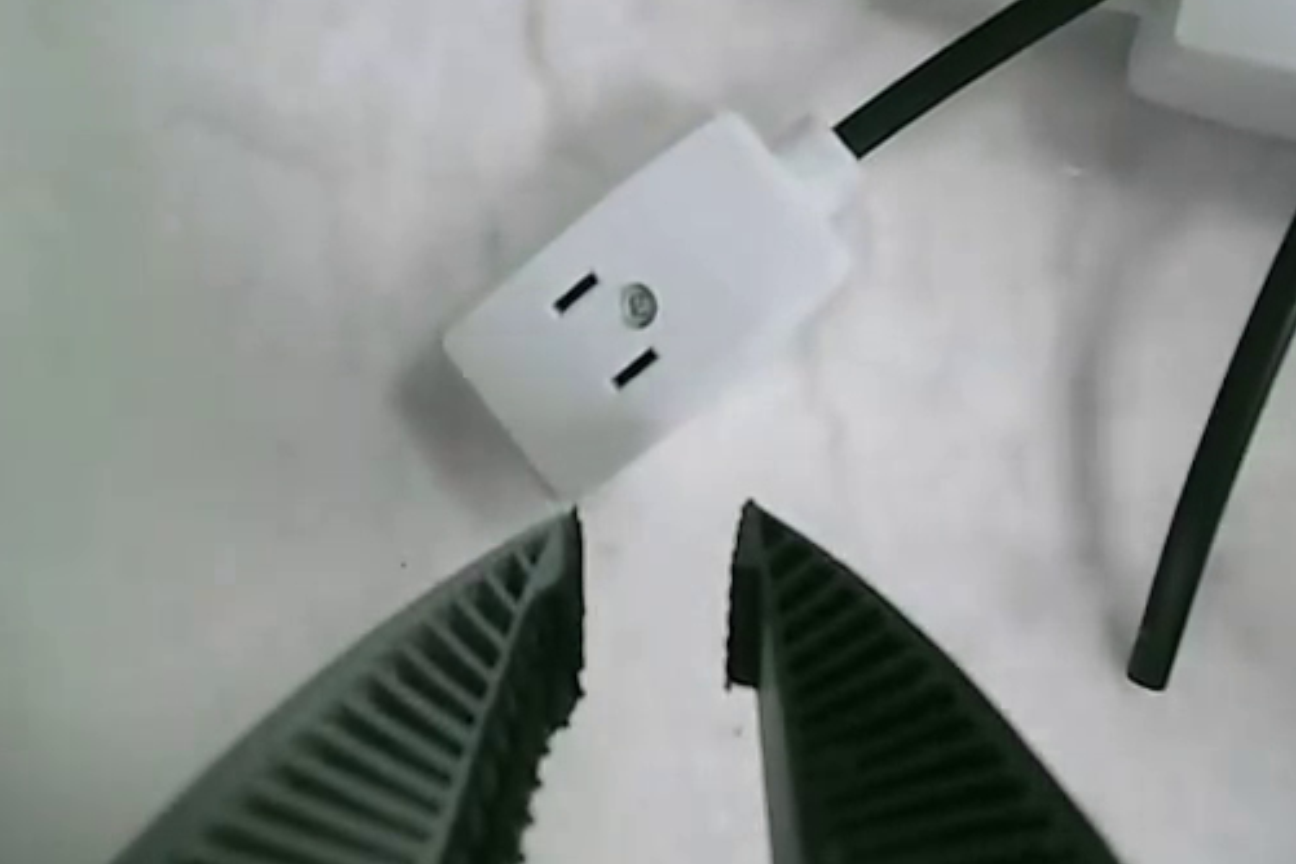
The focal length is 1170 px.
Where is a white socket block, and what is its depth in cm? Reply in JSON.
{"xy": [686, 278], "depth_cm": 12.9}
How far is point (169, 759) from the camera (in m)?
0.157
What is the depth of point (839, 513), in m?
0.146
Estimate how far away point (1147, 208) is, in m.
0.140
